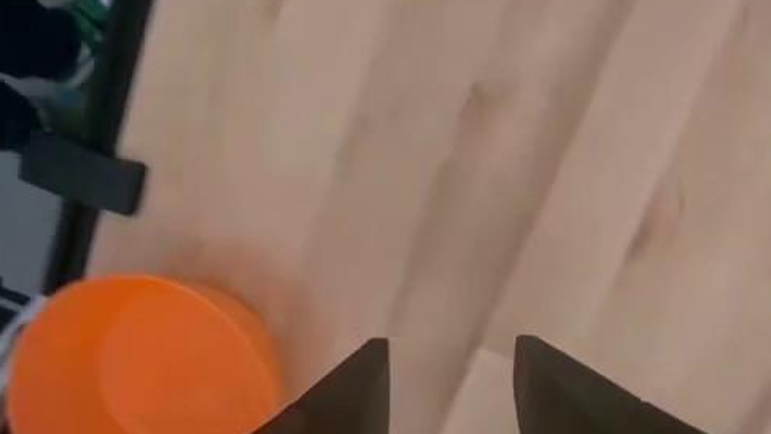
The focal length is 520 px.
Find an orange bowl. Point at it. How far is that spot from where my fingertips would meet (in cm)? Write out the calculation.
Where the fingertips would meet: at (456, 358), depth ≈ 10.9 cm
Orange bowl: at (142, 371), depth ≈ 25.8 cm
Forward = object depth - fingertip depth = 25.8 - 10.9 = 14.9 cm
Right of the fingertips ≈ -14.3 cm
Down from the fingertips ≈ 3.2 cm
Straight-line distance = sqrt(forward^2 + right^2 + down^2) = sqrt(14.9^2 + (-14.3)^2 + 3.2^2) = 20.9 cm
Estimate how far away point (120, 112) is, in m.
0.243
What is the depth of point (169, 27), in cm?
23.5
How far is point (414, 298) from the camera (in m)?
0.244
